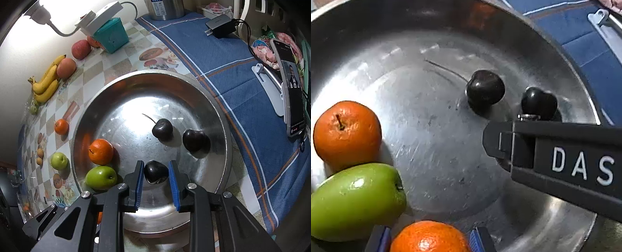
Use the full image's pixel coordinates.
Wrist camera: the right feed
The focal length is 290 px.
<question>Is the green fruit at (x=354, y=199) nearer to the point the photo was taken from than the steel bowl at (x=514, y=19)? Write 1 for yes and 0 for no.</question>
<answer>1</answer>
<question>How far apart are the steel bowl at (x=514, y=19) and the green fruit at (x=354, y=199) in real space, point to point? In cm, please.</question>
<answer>Straight line: 18.4 cm.</answer>
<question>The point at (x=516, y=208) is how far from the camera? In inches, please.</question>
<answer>I'd say 7.3 in.</answer>
